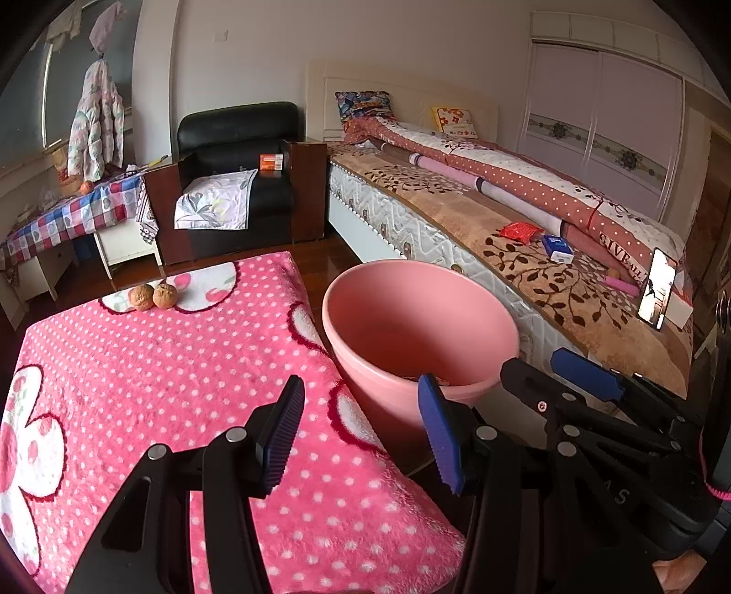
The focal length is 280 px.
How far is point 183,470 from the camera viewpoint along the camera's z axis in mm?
62

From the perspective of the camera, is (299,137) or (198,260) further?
(299,137)

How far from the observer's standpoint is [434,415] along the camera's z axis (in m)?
0.093

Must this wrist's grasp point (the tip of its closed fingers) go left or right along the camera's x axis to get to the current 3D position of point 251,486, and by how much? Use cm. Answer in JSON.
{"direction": "left", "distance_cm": 3.0}

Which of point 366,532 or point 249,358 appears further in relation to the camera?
point 249,358

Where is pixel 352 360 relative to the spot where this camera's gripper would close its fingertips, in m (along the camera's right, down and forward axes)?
(-0.009, 0.008, 0.106)

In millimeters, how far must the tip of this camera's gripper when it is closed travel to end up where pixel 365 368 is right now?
100

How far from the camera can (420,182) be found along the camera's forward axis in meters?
0.856

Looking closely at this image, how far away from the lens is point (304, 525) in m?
0.155

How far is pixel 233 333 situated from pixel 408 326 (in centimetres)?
26.2

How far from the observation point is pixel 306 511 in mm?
164

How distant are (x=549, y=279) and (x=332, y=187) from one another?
117.1 cm

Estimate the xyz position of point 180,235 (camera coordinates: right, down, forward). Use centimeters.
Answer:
(-91.5, -37.4, 116.2)

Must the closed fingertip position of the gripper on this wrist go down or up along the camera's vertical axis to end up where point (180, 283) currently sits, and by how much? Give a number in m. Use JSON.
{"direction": "up", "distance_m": 0.072}

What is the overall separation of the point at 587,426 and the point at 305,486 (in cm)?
18.9

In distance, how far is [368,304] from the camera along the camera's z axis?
393mm

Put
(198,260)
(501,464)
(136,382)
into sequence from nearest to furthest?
1. (501,464)
2. (136,382)
3. (198,260)

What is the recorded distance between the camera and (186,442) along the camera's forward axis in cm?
19.1

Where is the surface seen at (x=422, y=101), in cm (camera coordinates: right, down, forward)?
(45.1, -159.1, 168.5)

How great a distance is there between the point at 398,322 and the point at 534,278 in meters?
0.279

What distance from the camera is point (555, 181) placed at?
1.800ft

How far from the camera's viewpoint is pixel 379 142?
4.452 feet

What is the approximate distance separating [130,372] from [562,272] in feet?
2.332

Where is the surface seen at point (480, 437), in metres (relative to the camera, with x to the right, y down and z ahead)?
(0.035, 0.038, 0.072)

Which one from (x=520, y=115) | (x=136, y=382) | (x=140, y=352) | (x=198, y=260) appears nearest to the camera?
(x=136, y=382)

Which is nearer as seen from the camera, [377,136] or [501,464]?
[501,464]

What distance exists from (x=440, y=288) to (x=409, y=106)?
1.982 meters
